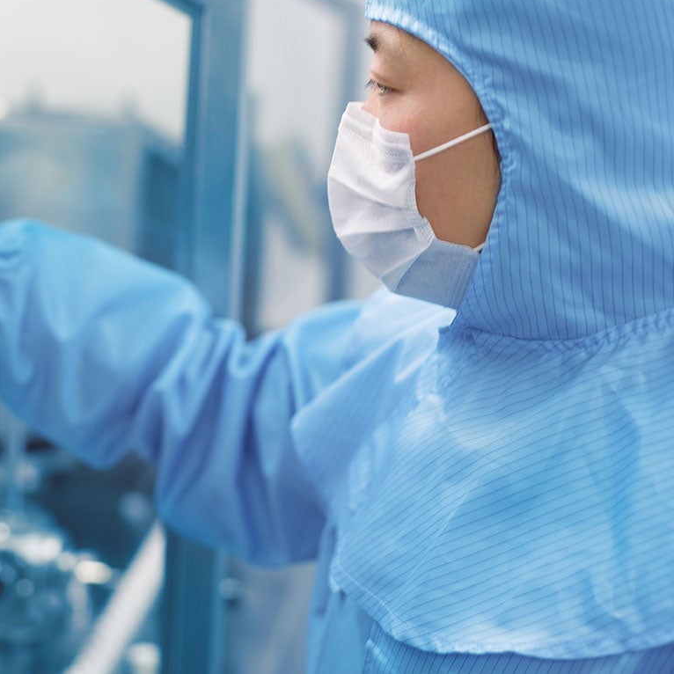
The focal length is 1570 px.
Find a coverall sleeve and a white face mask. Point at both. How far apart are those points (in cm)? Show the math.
Coverall sleeve: at (157, 383), depth ≈ 122.8 cm
White face mask: at (392, 211), depth ≈ 105.5 cm
Difference across the image ≈ 20.1 cm
Depth difference = 122.8 − 105.5 = 17.3 cm
Total distance = √(difference across the image² + depth difference²) = √(20.1² + 17.3²) = 26.5 cm
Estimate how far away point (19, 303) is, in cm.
120.6
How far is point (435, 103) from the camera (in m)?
1.020
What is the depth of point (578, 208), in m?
0.980
